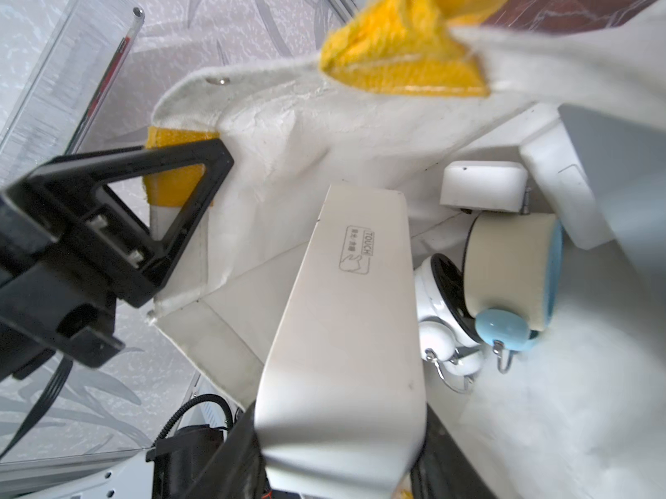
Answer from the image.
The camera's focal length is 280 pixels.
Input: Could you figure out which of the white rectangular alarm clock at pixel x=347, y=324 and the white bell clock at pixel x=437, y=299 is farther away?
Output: The white bell clock
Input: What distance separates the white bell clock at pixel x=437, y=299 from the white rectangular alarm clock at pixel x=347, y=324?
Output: 15.3 cm
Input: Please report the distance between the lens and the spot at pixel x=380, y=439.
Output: 7.3 cm
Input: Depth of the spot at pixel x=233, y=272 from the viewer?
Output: 19.5 cm
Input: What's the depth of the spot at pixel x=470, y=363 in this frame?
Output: 23.5 cm
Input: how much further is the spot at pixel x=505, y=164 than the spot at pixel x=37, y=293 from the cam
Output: 9.0 cm
